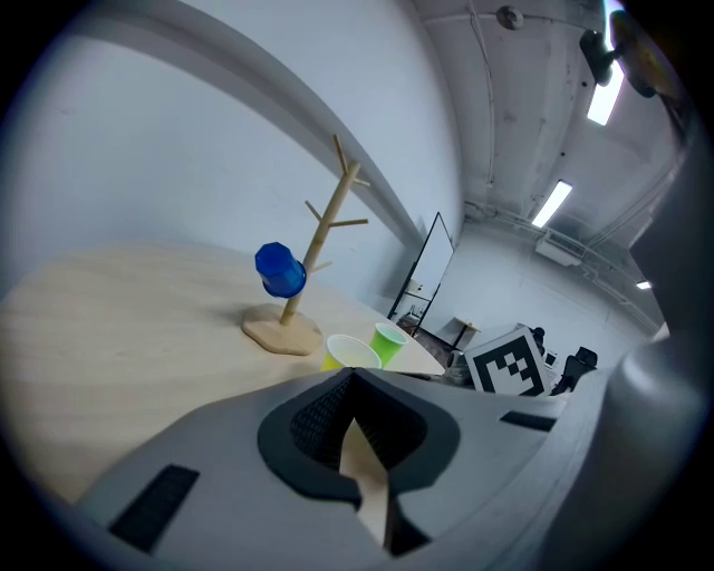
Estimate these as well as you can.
If you measured from the camera, how much farther would the point at (411, 160) be than the point at (228, 388)?
A. 467 millimetres
B. 961 millimetres
B. 961 millimetres
If you measured from the camera, how much farther would the point at (330, 271) be than the point at (208, 252)?
A. 1094 millimetres
B. 732 millimetres
B. 732 millimetres
If you measured from the camera, how much farther would the point at (240, 232) be than the point at (234, 379)?
A. 504 millimetres
B. 322 millimetres
C. 786 millimetres
A. 504 millimetres
What distance is the point at (449, 293) from the camera at?
A. 3514 millimetres
B. 7256 millimetres
A. 3514 millimetres
